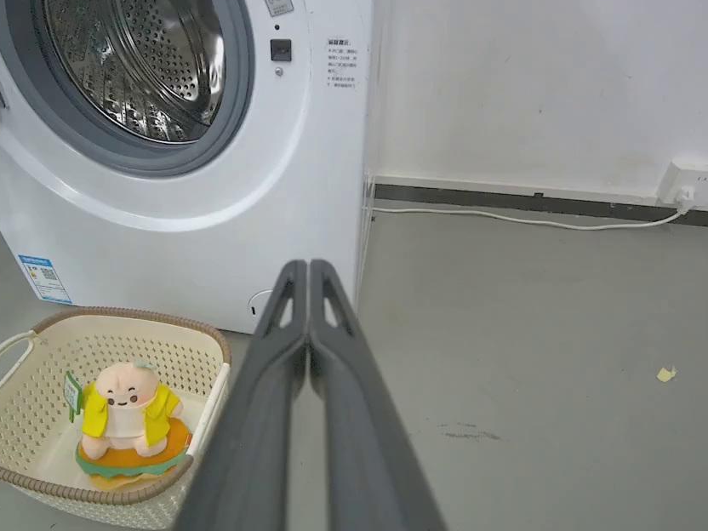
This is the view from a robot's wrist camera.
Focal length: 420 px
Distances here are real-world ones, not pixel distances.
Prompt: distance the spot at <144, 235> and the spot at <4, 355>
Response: 36.2cm

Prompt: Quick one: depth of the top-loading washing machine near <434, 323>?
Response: not in view

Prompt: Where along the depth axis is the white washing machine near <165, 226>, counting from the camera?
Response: 57.4cm

